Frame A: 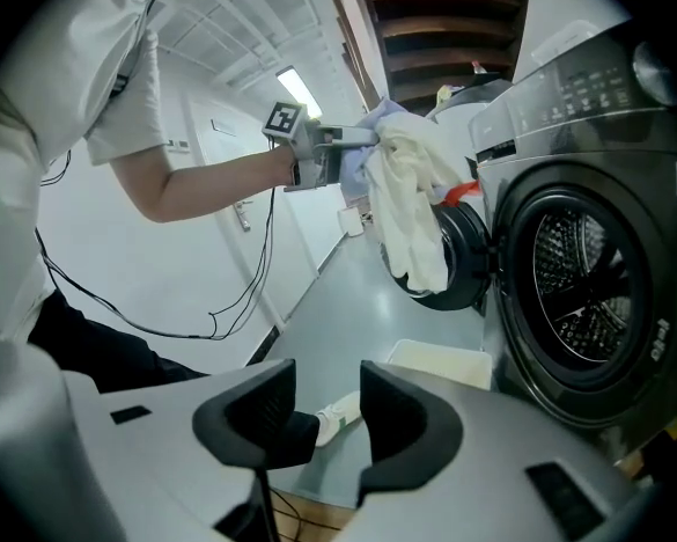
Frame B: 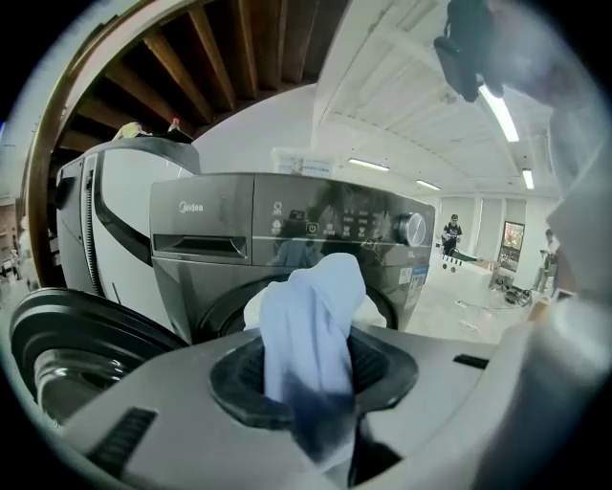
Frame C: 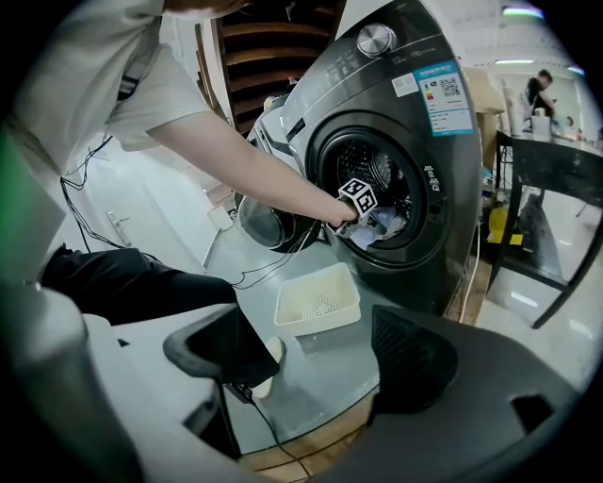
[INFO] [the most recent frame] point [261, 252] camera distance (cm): 161.2
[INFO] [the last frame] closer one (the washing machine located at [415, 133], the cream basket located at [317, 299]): washing machine
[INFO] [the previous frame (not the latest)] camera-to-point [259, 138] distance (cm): 134.6
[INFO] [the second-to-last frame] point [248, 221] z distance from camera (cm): 19.7
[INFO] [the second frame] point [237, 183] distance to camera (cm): 18.6
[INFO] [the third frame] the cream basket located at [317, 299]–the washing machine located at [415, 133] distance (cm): 75.2
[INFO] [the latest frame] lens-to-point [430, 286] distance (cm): 32.9
